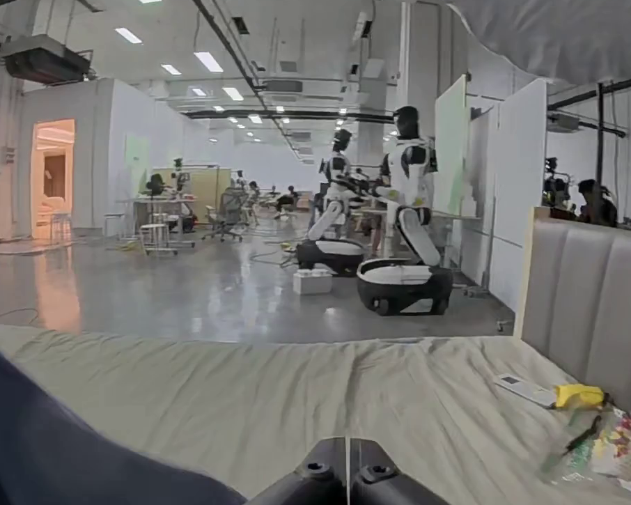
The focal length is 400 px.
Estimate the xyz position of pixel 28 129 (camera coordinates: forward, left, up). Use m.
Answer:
(6.075, 5.489, 2.385)

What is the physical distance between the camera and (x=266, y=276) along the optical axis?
4182 mm

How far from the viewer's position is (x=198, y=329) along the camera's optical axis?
2657 millimetres

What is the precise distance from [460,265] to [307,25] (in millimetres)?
5622

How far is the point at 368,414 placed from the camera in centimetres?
66.5

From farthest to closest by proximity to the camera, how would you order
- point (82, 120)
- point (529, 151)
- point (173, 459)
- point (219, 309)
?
point (82, 120)
point (219, 309)
point (529, 151)
point (173, 459)

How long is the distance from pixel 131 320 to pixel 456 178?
316.1 centimetres

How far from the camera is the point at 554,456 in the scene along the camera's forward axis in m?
0.49

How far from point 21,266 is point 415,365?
18.127ft

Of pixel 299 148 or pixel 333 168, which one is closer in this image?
pixel 333 168

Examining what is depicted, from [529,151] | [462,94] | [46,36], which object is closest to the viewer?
[529,151]

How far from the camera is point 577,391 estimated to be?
0.62 m

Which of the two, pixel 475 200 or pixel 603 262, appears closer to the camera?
pixel 603 262

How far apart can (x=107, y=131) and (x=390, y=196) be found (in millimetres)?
5735

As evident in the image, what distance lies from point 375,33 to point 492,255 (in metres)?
5.36

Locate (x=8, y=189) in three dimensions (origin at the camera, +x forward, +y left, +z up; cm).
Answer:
(598.5, 579.9, 124.3)

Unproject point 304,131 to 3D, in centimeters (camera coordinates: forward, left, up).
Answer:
(717.6, 22.2, 225.9)

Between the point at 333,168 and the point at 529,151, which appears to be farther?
the point at 333,168

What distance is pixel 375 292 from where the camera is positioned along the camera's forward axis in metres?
2.82

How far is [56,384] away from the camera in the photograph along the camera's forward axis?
2.285ft

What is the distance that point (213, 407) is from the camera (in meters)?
0.68

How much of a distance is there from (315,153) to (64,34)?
5.41 meters

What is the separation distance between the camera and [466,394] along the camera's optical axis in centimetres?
71.8
